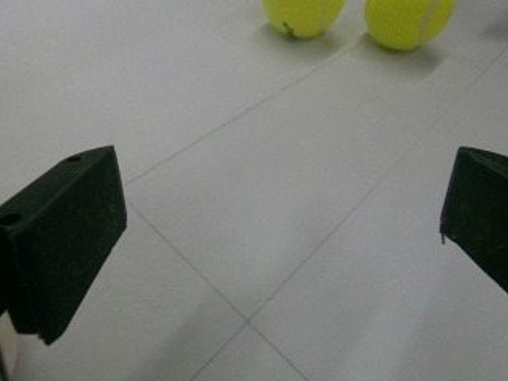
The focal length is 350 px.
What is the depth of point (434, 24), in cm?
25.4
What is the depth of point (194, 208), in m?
0.17
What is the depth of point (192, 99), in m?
0.22
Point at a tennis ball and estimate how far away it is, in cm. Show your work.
Position in the image: (405, 21)
Opposite edges: (369, 25), (443, 25)
Size in the image = 443 - 369 = 74 px
True size: about 5.4 cm
Distance = focal length * true size / size in the image = 350 * 5.4 / 74 = 25.5 cm
